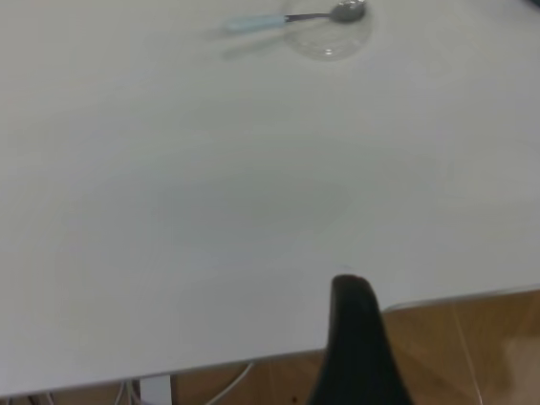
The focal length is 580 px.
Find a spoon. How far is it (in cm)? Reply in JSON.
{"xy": [349, 10], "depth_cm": 56.3}
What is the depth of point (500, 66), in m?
0.540
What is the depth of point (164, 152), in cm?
51.7
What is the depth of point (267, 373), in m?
1.107
